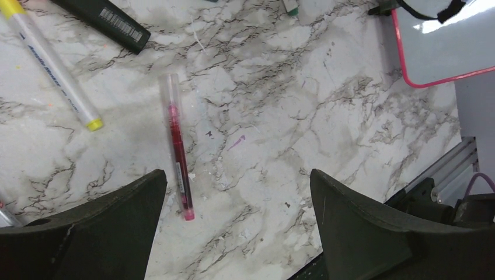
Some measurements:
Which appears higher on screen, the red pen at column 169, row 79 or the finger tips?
The red pen at column 169, row 79 is higher in the photo.
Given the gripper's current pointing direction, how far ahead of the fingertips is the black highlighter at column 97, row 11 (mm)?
Roughly 124 mm.
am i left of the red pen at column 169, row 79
nope
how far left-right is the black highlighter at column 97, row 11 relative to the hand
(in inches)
From here, 4.4 in left.
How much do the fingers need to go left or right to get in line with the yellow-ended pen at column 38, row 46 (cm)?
I'd say 14.7 cm left.
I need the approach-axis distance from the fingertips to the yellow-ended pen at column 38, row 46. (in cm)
Looks like 9.2 cm.
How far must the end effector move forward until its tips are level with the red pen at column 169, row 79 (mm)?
118 mm ahead.
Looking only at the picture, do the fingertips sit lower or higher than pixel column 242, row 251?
The fingertips are higher in the picture.
